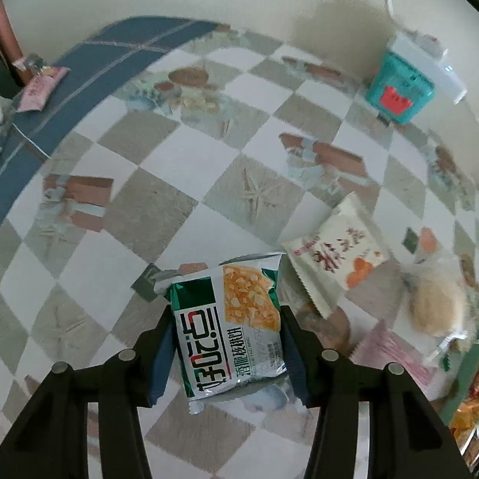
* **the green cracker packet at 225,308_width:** 48 millimeters
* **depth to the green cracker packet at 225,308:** 103 millimeters
